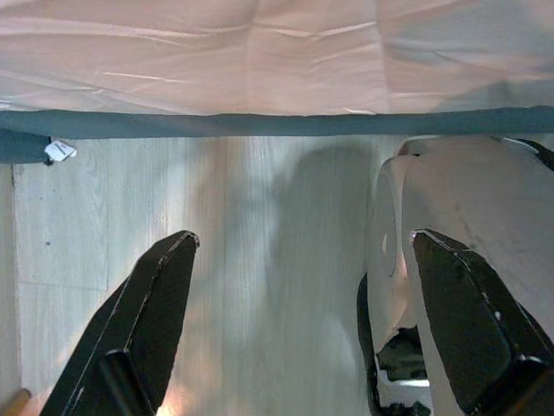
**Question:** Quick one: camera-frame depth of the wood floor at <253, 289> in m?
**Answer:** Around 0.525 metres.

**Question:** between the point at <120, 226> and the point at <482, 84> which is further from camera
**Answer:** The point at <120, 226>, I'd say.

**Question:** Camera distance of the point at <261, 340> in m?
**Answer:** It's about 0.525 metres away.

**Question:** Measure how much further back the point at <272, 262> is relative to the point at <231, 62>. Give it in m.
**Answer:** 0.326 metres.

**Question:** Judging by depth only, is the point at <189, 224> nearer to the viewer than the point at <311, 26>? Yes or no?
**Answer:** no

